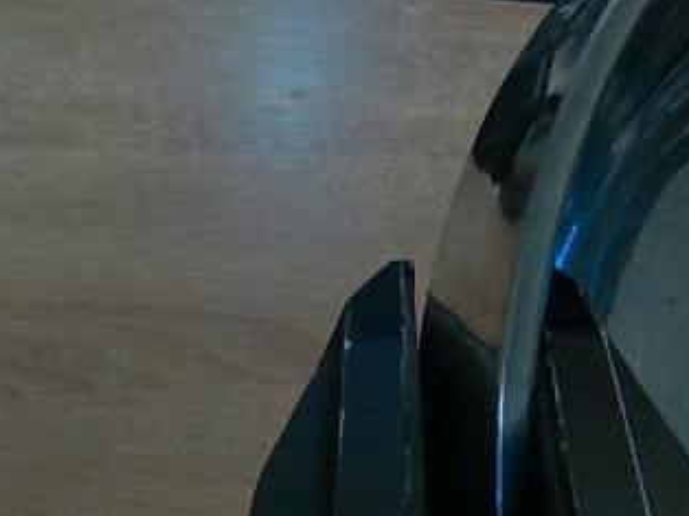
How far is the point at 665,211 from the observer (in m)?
0.12

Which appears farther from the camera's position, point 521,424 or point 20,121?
point 20,121

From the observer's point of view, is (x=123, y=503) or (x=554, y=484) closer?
(x=554, y=484)

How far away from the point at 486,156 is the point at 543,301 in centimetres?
1.6

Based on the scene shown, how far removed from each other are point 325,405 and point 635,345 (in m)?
0.06

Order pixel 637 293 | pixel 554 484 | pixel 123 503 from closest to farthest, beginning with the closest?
1. pixel 554 484
2. pixel 637 293
3. pixel 123 503

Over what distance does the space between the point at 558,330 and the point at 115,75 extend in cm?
38.1

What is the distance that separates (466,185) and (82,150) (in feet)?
1.09

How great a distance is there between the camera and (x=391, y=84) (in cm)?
44.8

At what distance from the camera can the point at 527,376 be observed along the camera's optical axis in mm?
73

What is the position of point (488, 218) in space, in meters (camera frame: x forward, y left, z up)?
(0.079, -0.013, 0.004)

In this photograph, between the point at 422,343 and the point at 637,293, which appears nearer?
the point at 422,343

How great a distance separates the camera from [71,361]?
1.055ft

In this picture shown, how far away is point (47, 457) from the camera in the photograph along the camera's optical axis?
0.977ft

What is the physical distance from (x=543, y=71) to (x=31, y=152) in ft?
1.12

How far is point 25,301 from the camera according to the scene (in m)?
0.34

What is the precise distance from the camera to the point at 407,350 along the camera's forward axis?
7.8cm

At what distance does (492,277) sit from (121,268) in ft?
0.95

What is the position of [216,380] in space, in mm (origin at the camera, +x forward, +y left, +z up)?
(322, 44, -42)

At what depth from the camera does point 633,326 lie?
11.9 centimetres

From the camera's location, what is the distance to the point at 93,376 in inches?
12.54

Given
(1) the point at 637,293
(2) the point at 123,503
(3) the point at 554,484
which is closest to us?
(3) the point at 554,484

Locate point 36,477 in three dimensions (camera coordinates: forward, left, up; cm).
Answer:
(29.4, 9.6, -6.8)
